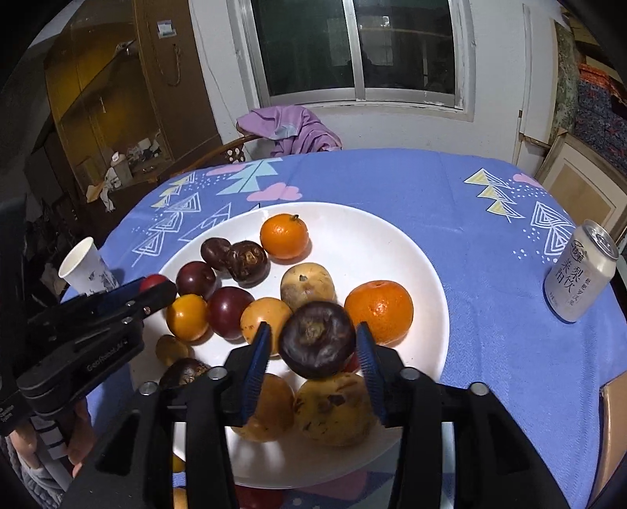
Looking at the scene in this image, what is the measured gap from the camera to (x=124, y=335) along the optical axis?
9.2cm

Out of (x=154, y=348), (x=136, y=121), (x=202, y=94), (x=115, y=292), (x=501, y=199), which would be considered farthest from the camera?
(x=136, y=121)

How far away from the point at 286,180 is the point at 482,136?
1.168 meters

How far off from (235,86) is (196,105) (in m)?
0.232

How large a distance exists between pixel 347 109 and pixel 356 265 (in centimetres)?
112.2

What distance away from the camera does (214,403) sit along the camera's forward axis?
6.1 cm

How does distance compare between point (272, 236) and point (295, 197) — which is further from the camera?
point (295, 197)

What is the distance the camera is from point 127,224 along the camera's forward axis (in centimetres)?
38.6

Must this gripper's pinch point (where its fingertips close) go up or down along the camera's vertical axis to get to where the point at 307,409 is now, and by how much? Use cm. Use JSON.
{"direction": "down", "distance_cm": 3.3}

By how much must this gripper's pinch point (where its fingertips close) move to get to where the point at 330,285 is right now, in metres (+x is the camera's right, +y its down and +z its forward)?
(0.010, -0.023, 0.048)

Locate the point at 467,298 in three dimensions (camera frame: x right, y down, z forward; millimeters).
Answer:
(137, 28, 184)

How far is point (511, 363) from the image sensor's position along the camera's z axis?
0.134 meters

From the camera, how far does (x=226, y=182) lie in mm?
411

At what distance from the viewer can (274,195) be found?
0.346 meters

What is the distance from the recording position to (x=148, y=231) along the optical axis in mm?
352

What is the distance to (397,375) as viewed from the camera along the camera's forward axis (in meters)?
0.076

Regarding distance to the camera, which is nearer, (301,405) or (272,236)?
(301,405)

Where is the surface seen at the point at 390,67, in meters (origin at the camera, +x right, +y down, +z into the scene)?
(0.382, -1.009, 0.864)

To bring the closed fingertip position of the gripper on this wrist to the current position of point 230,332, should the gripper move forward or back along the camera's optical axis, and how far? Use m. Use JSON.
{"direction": "forward", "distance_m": 0.035}

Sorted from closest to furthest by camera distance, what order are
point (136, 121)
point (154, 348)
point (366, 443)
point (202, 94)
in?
1. point (366, 443)
2. point (154, 348)
3. point (202, 94)
4. point (136, 121)

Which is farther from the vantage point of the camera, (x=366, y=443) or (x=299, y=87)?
(x=299, y=87)

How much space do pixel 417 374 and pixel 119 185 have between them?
144.1 centimetres

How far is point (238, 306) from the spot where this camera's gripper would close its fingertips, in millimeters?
67

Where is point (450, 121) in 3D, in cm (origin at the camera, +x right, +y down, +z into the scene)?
(66.7, -72.0, 89.2)

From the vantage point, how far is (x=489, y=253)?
0.214 m

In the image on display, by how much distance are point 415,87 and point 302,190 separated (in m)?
1.131

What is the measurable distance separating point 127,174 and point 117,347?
4.249 feet
